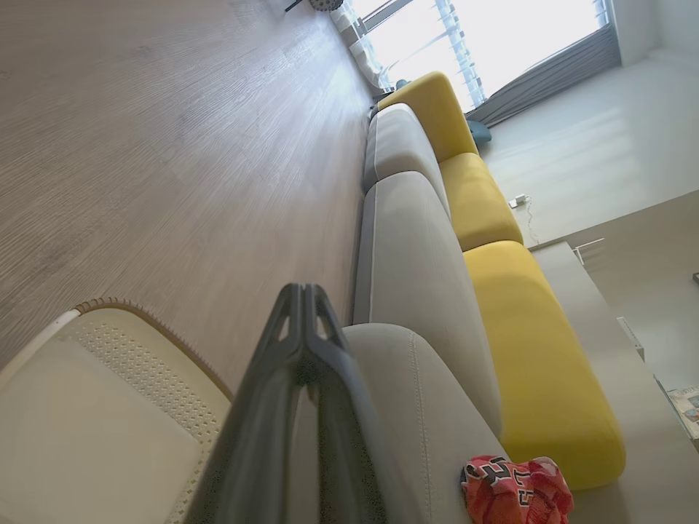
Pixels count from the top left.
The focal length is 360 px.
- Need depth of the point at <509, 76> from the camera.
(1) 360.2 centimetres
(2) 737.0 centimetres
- 1
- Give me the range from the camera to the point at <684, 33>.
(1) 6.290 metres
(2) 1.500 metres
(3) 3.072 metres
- 3
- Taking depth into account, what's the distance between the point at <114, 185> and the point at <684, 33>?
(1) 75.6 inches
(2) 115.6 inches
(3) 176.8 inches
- 3
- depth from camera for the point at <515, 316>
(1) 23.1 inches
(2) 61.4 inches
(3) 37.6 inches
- 2
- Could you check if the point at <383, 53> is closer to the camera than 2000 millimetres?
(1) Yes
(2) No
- 2
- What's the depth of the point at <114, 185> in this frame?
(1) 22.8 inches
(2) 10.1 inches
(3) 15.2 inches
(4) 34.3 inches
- 1
